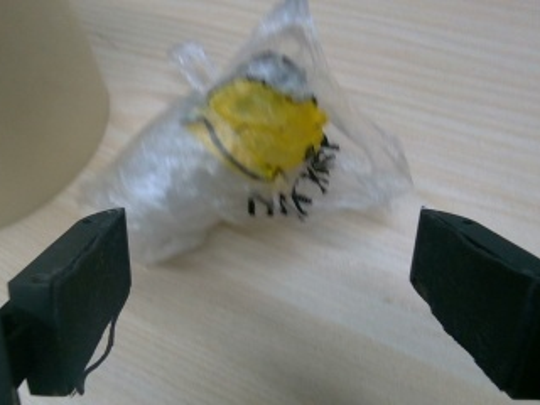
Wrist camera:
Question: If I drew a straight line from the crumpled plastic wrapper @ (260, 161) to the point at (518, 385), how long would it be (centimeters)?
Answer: About 9 centimeters apart.

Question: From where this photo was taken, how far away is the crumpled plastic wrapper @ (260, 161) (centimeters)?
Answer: Somewhere near 13 centimeters.

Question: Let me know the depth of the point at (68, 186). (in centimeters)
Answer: 17 centimeters, roughly.

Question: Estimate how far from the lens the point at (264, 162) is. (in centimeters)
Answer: It's about 13 centimeters away.

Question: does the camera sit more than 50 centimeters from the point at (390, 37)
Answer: No

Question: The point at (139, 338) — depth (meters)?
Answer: Estimated at 0.14 meters.

